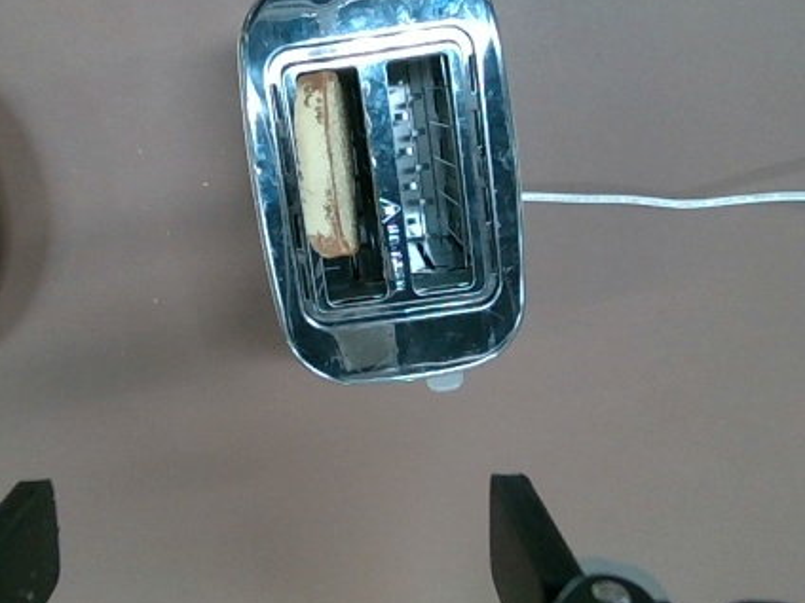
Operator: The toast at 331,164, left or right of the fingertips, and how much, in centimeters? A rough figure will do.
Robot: 2 to the right
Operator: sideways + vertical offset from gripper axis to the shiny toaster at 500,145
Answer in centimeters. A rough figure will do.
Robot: 12 to the right, 7 up
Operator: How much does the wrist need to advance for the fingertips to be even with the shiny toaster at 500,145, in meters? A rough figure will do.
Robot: 0.27
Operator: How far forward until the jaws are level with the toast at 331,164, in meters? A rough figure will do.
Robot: 0.26
